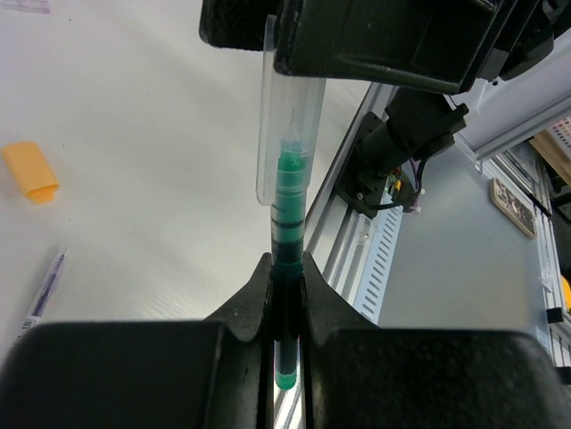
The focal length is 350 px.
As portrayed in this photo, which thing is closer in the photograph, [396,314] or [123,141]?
[123,141]

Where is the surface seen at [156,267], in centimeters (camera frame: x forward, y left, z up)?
(28.7, 11.0, -4.2)

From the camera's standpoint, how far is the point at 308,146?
8.5cm

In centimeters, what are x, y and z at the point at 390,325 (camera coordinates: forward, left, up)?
(40.8, -11.7, -12.8)

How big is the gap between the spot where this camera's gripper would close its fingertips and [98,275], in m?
0.183

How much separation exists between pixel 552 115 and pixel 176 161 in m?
0.695

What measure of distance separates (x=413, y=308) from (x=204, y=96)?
0.360m

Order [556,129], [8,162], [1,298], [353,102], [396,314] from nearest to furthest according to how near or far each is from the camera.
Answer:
1. [1,298]
2. [8,162]
3. [396,314]
4. [353,102]
5. [556,129]

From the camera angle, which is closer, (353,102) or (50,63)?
(50,63)

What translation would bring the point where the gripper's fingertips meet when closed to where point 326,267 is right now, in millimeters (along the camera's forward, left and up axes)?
(238, -41, -38)

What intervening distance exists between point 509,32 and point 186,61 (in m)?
0.362

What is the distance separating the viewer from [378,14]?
6.5 centimetres

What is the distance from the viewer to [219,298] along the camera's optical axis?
307 millimetres

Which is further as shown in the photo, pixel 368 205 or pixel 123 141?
pixel 368 205

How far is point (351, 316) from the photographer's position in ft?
0.267

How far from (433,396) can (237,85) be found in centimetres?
44.4

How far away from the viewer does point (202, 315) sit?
11.53 inches

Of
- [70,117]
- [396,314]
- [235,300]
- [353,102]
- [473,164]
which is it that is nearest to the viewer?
[235,300]

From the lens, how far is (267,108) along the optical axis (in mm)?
78

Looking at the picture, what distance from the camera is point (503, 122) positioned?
70.1cm

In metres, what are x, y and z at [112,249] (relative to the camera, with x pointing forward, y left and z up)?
(0.274, 0.140, -0.027)

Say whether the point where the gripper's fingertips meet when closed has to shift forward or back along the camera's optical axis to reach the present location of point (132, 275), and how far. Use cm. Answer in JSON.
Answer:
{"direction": "forward", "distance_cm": 12.5}

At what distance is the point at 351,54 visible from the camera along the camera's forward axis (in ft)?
0.204

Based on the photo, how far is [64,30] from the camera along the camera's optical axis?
1.078 feet

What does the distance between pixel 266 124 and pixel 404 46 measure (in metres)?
0.037

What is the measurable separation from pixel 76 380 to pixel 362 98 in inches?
24.14

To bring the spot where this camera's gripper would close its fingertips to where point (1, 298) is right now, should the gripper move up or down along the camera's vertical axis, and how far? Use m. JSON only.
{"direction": "down", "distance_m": 0.035}
